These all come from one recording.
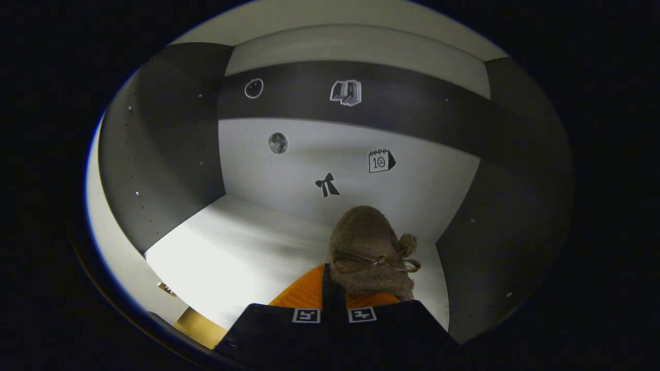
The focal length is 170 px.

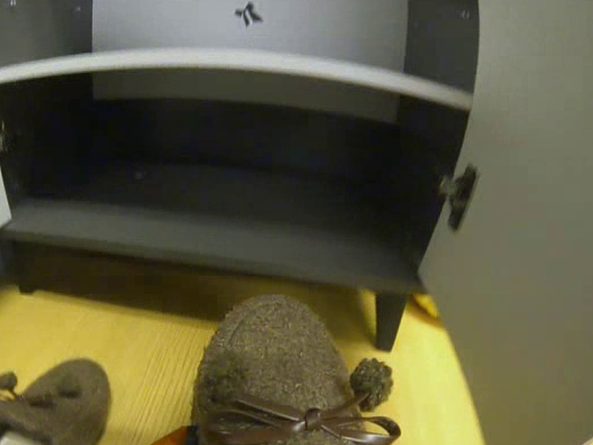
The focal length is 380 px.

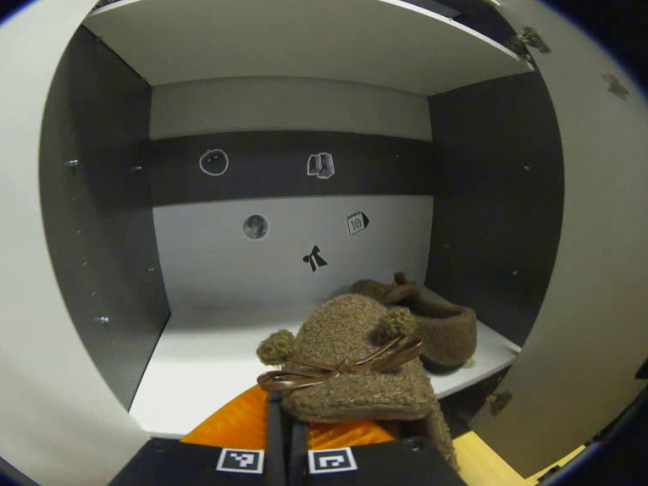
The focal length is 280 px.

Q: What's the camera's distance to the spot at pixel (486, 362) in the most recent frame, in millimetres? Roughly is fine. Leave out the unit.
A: 280
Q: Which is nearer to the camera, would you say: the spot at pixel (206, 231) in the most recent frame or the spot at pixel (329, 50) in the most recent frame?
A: spot at pixel (329, 50) in the most recent frame
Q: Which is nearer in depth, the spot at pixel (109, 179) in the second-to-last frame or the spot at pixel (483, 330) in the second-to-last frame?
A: spot at pixel (483, 330) in the second-to-last frame
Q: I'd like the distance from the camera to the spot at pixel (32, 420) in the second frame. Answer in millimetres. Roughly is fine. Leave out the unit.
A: 170
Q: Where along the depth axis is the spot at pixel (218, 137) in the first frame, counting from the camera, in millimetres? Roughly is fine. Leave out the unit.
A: 284
